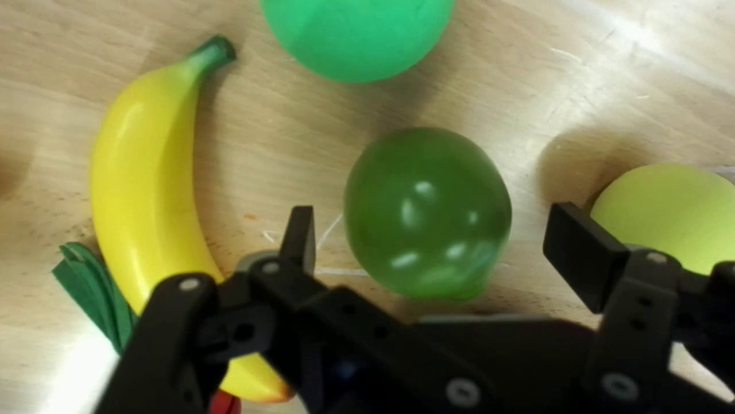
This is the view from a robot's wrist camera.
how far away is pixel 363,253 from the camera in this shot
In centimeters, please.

15.4cm

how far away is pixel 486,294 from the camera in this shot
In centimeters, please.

23.2cm

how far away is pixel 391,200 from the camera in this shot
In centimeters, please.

14.2cm

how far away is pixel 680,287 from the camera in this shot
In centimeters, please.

10.9cm

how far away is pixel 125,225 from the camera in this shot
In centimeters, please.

16.1cm

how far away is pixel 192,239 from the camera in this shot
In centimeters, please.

18.2cm

